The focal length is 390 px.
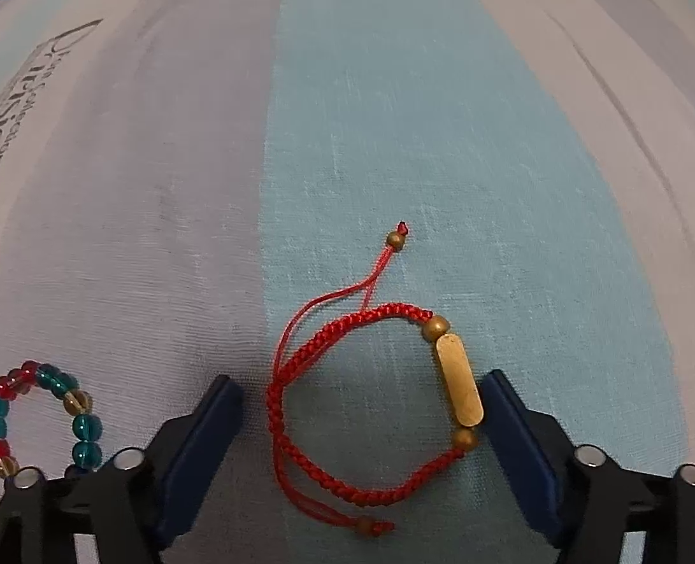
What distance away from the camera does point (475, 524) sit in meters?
0.097

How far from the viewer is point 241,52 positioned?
19.4 centimetres

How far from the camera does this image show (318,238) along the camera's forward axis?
13.8 centimetres

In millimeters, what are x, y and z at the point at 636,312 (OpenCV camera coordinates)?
(111, 12, 121)

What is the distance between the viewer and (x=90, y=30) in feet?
0.787

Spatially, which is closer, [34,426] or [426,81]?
[34,426]

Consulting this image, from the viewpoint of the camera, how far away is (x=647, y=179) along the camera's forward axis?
0.490ft

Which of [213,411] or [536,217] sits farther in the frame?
[536,217]

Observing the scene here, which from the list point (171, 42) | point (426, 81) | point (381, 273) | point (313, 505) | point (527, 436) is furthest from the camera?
point (171, 42)

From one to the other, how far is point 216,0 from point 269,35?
0.305 feet

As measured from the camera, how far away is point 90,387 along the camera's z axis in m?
0.115

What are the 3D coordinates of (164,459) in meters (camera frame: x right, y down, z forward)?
(-0.040, 0.038, 0.072)

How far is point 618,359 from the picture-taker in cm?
11.5

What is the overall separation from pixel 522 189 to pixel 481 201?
21mm

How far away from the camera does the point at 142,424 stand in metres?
0.111

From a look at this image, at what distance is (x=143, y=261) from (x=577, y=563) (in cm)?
15.7

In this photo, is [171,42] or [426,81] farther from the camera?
[171,42]

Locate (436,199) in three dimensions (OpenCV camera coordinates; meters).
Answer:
(0.034, -0.031, 0.144)

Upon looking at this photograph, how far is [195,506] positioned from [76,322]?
96 mm

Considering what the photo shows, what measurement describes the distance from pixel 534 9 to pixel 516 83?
12.8 cm

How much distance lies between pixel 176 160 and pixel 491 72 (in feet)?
0.550

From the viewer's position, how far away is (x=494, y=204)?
14.3cm

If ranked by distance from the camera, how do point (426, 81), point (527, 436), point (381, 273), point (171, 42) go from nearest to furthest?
1. point (527, 436)
2. point (381, 273)
3. point (426, 81)
4. point (171, 42)
